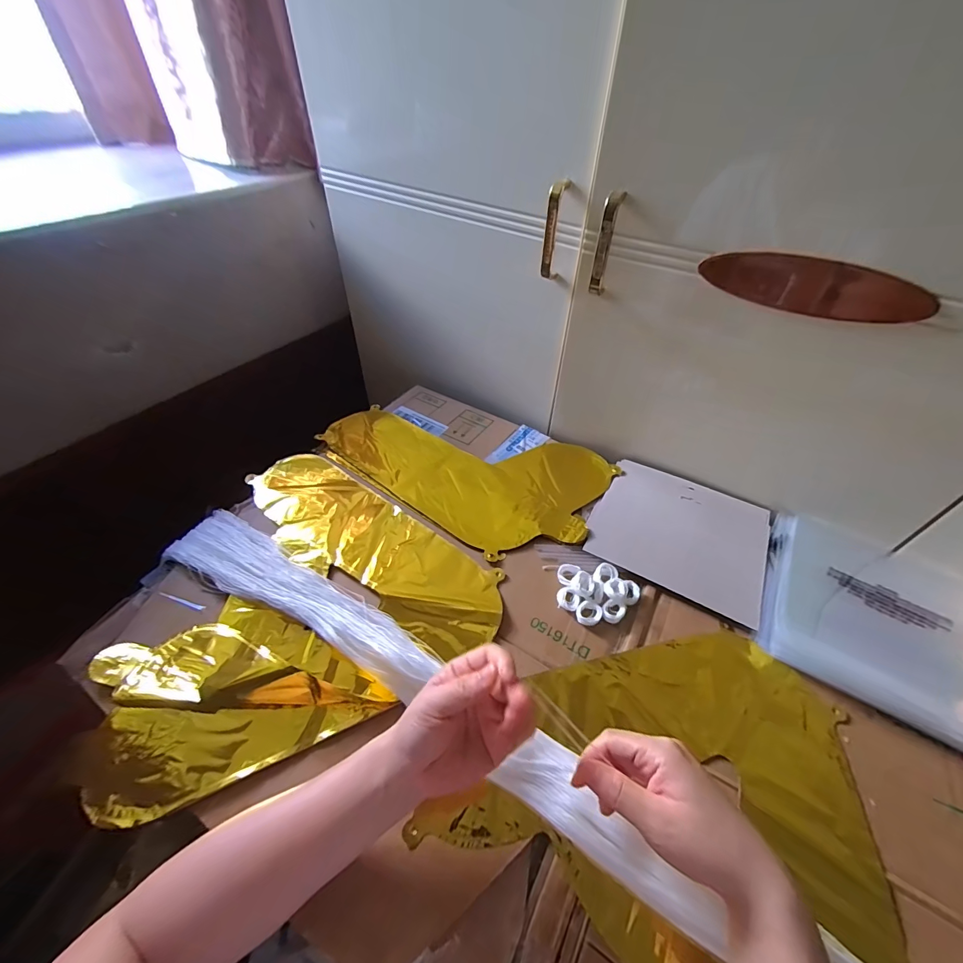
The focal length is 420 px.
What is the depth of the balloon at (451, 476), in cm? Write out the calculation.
Edges: (319, 438), (605, 491)
True span ≈ 41.8 cm
Apparent span = sqrt((605 - 319)^2 + (491 - 438)^2) = 291 px
Depth = focal length * true span / apparent span = 420 * 41.8 / 291 = 60.3 cm
